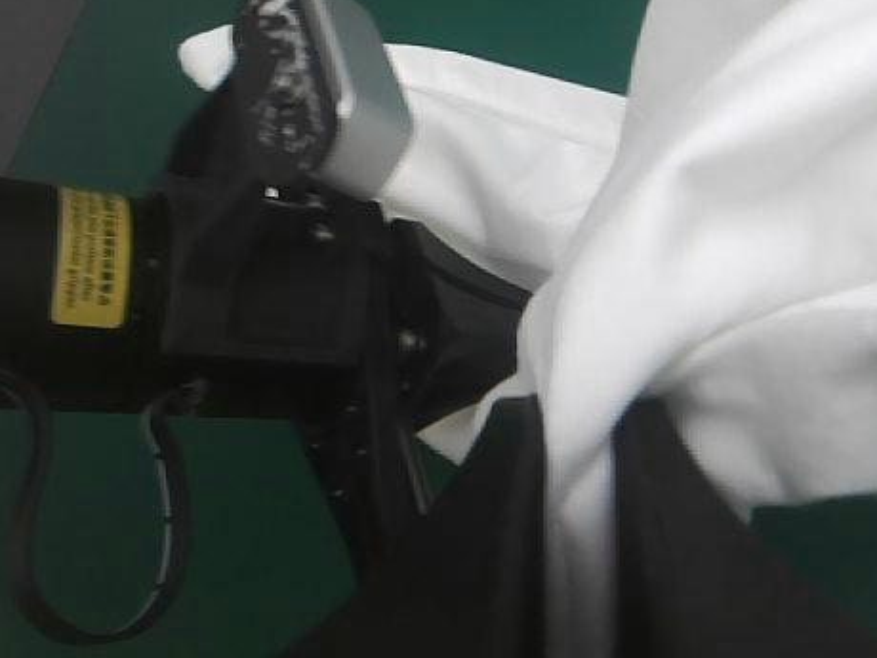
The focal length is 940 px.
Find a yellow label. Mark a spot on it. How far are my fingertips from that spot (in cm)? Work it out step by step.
Where the fingertips would meet: at (572, 464), depth: about 12.2 cm
Yellow label: at (94, 258), depth: about 22.1 cm
Forward = object depth - fingertip depth = 22.1 - 12.2 = 9.9 cm
Right of the fingertips: about -11.0 cm
Down from the fingertips: about -2.2 cm
Distance = sqrt(forward^2 + right^2 + down^2) = sqrt(9.9^2 + (-11.0)^2 + (-2.2)^2) = 15.0 cm
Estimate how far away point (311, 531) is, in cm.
39.9
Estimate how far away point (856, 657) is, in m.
0.066
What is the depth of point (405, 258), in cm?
25.4
